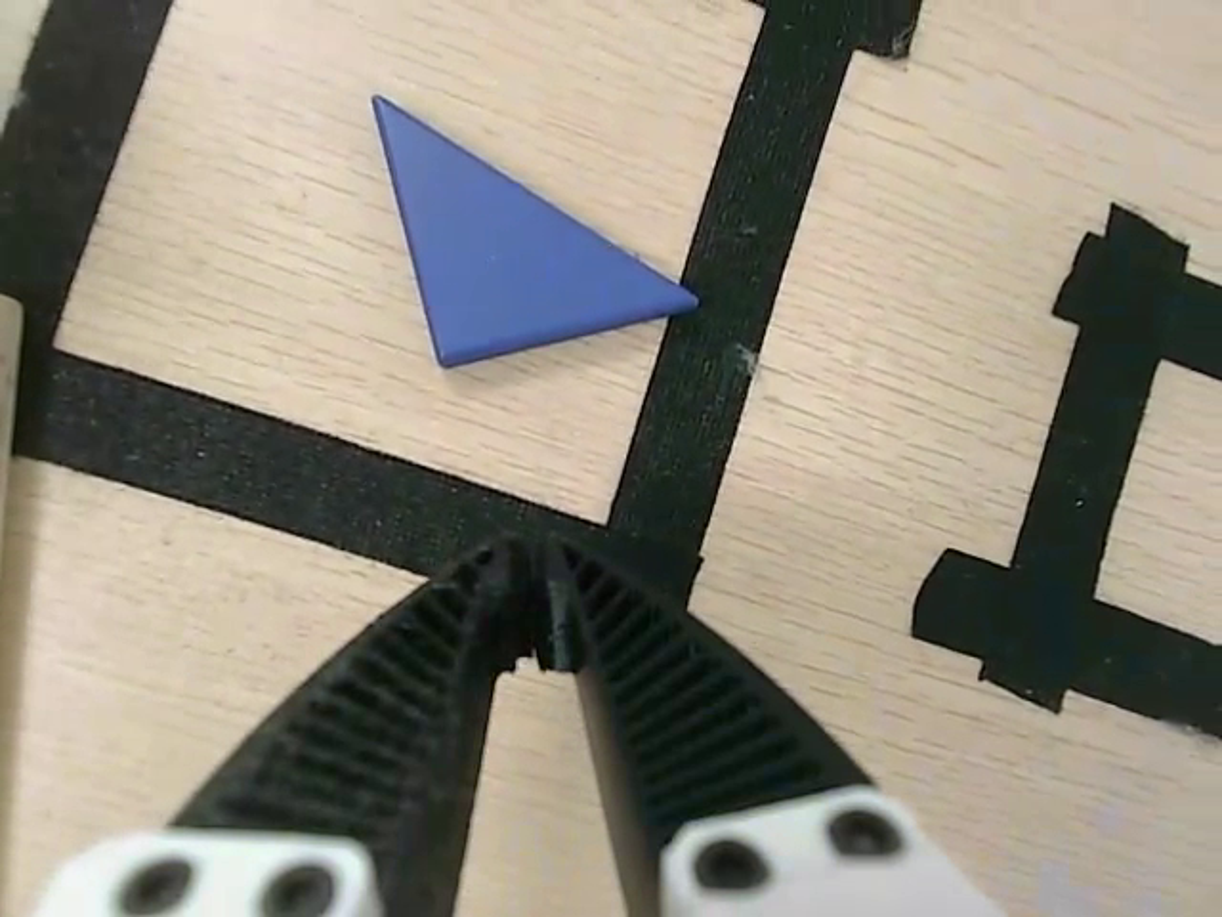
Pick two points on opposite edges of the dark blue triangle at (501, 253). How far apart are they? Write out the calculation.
Real size ≈ 3.4 cm
Edges: (435, 358), (538, 195)
Apparent size = √((538 - 435)² + (358 - 195)²) = 193 px
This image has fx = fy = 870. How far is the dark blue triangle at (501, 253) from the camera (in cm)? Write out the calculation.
Distance = focal length × real size / apparent size = 870 × 3.4 / 193 = 15.3 cm
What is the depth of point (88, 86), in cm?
15.0
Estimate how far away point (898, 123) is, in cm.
16.9
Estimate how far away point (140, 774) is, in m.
0.15
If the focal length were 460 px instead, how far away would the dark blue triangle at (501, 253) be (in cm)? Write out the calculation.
Distance = focal length × real size / apparent size = 460 × 3.4 / 193 = 8.1 cm
